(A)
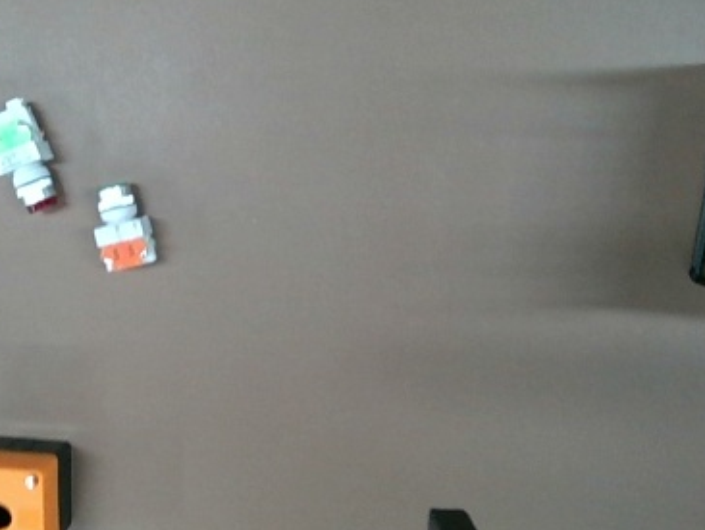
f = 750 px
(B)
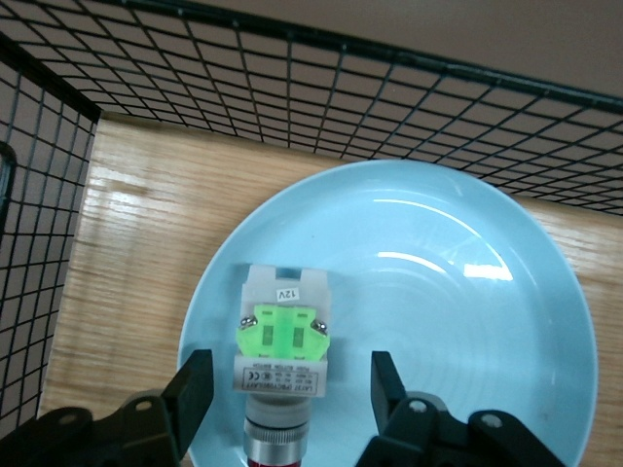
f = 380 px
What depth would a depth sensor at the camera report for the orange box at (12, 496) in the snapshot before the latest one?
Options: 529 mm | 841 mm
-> 529 mm
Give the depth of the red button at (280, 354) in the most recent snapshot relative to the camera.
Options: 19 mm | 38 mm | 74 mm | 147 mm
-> 147 mm
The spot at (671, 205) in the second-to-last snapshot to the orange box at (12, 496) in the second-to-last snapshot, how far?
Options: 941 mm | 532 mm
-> 532 mm
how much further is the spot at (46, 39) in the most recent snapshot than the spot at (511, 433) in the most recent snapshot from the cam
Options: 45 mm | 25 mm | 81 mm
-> 25 mm
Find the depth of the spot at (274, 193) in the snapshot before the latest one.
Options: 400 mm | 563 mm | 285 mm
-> 563 mm
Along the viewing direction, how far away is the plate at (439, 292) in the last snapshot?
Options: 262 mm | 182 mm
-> 182 mm
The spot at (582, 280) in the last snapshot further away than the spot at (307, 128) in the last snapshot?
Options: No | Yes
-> Yes
